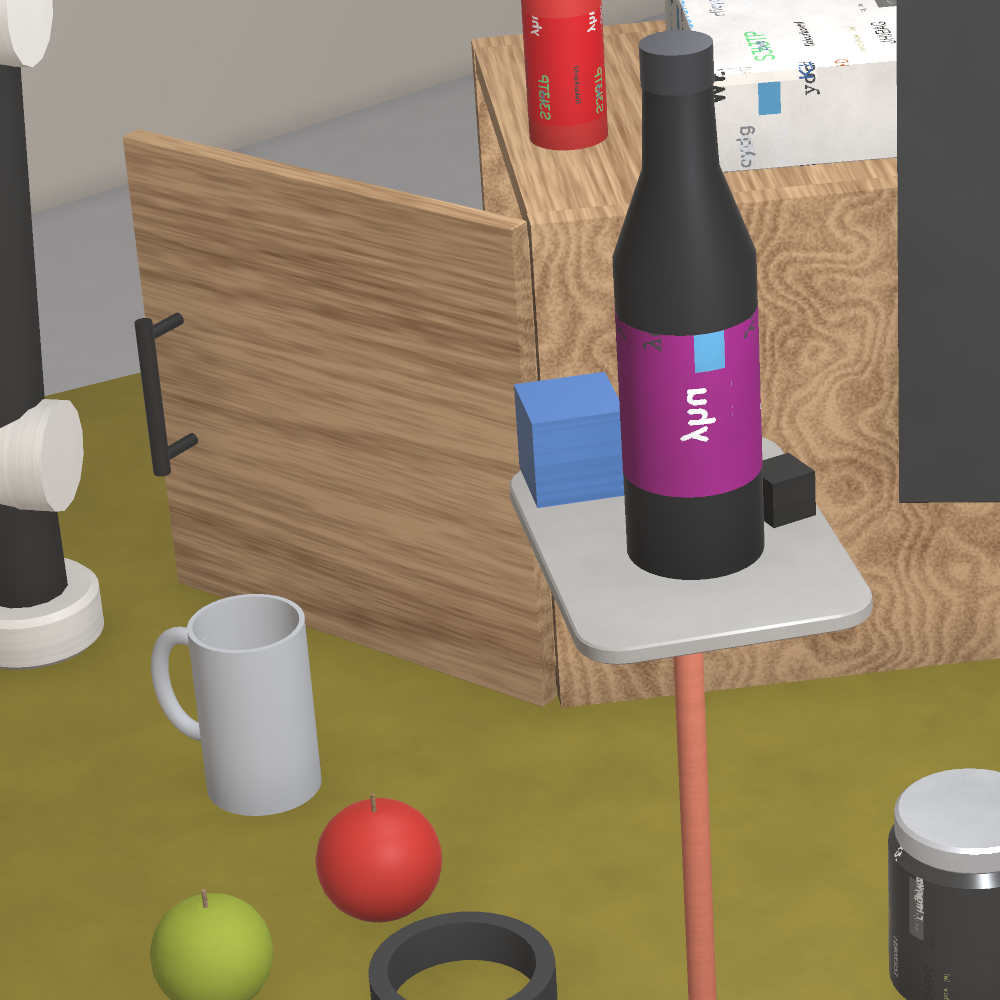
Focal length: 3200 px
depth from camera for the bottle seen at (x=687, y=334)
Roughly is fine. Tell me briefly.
It's about 1.3 m away.
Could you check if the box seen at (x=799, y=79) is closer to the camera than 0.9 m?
no
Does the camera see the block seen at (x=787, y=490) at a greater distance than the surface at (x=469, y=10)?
no
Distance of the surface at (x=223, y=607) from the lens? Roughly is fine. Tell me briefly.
1.8 m or so.
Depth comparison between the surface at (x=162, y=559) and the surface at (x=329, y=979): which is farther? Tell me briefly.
The surface at (x=162, y=559) lies farther out.
